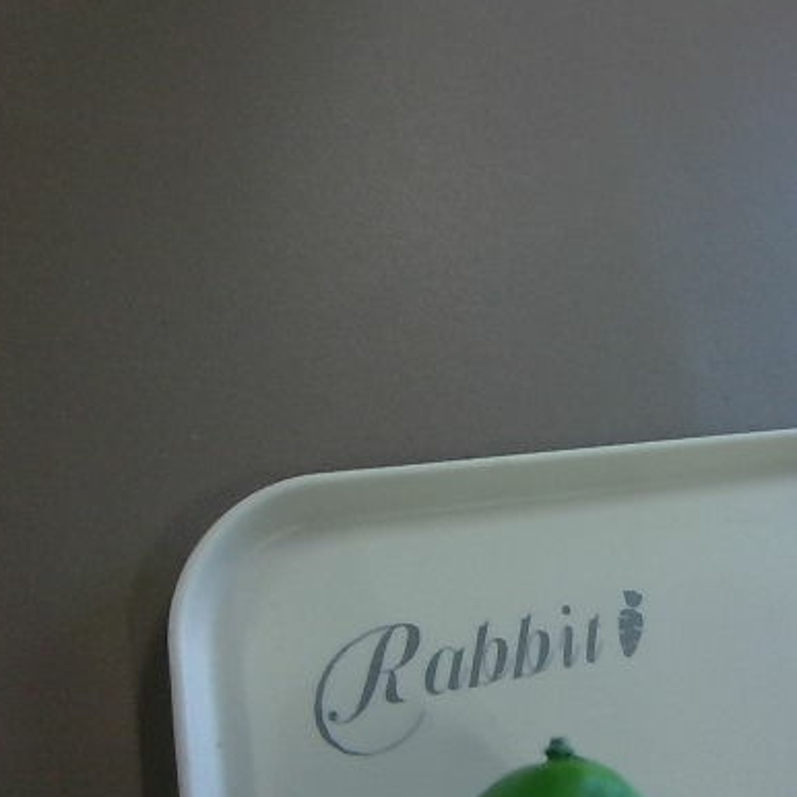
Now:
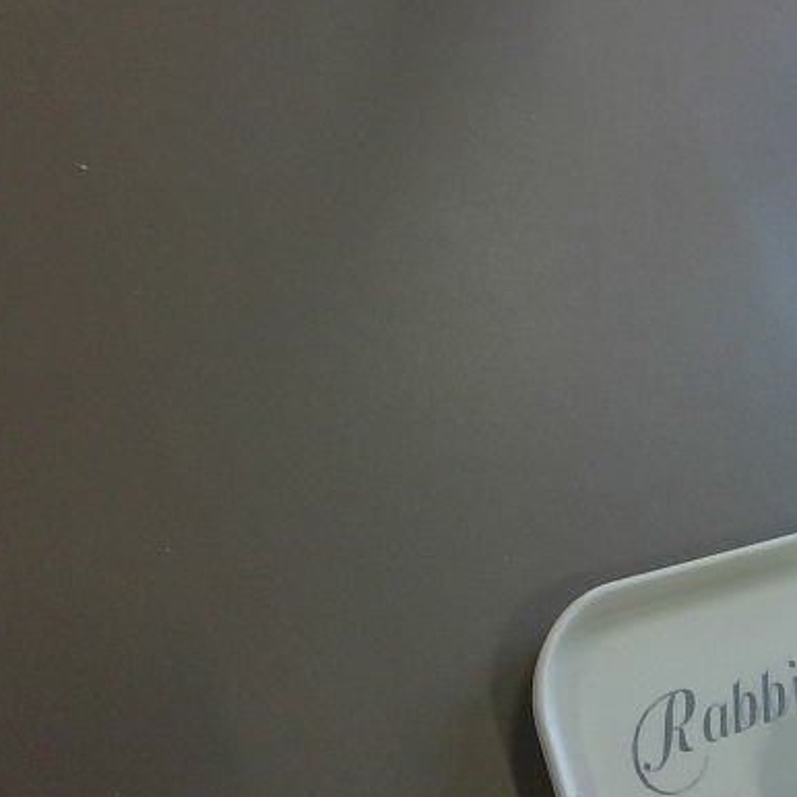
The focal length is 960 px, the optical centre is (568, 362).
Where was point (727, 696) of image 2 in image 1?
[468, 640]
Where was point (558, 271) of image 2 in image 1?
[348, 120]
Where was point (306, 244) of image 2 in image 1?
[14, 41]
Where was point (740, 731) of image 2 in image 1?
[476, 686]
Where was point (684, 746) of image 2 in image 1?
[392, 695]
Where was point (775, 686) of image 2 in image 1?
[537, 635]
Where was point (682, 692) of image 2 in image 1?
[404, 627]
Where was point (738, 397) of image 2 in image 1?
[556, 292]
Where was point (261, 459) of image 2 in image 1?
out of view
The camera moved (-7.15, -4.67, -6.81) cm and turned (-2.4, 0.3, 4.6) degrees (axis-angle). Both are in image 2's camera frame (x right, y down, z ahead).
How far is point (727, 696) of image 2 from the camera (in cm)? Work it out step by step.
Match in image 1: (468, 640)
Lens distortion: small
With the camera's turn undone = (468, 640) rotated by (2.4, -0.3, -4.6) degrees = (485, 604)
Disparity in x = 485 − 727 = -242 px
Pixels from centre = 485 − 568 = -83 px
Depth = (focal length × move right − pixels from centre × move ahead) ÷ disparity = (960 × (-7.15) − (-83) × (-6.81)) ÷ (-242) = (-6864 − 565.23) ÷ (-242) = -7429.23 ÷ (-242) = 30.7 cm
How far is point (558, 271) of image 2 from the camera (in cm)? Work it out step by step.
Match in image 1: (348, 120)
Lens distortion: small
With the camera's turn undone = (348, 120) rotated by (2.4, -0.3, -4.6) degrees = (320, 95)
Disparity in x = 320 − 558 = -238 px
Pixels from centre = 320 − 568 = -248 px
Depth = (focal length × move right − pixels from centre × move ahead) ÷ disparity = (960 × (-7.15) − (-248) × (-6.81)) ÷ (-238) = (-6864 − 1688.88) ÷ (-238) = -8552.88 ÷ (-238) = 35.9 cm
